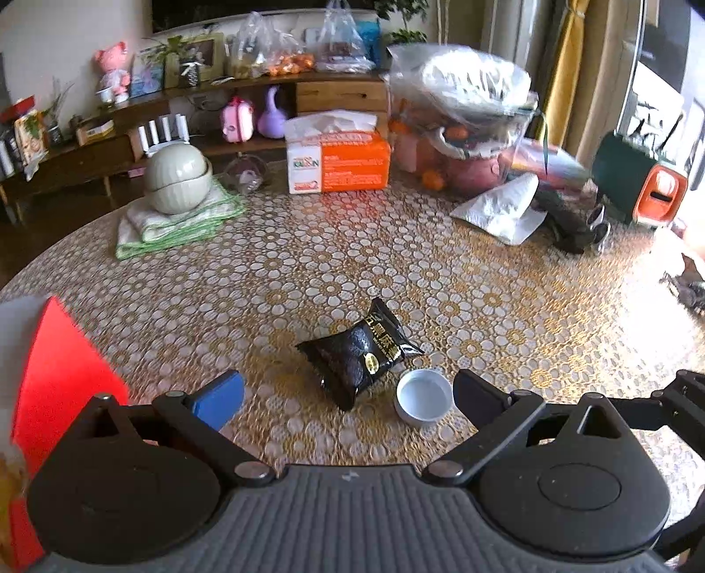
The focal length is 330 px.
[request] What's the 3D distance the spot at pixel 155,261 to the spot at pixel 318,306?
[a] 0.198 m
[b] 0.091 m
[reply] [a] 0.198 m
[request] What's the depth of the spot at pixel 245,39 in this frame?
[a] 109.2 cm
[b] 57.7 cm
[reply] [a] 109.2 cm
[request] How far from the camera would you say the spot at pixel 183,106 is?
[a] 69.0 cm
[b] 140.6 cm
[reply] [b] 140.6 cm
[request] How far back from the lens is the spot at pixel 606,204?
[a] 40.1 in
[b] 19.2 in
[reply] [b] 19.2 in
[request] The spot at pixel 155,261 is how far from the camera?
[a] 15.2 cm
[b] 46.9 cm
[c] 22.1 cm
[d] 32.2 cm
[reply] [d] 32.2 cm
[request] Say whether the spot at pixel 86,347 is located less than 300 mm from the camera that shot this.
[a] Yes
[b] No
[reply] [a] Yes
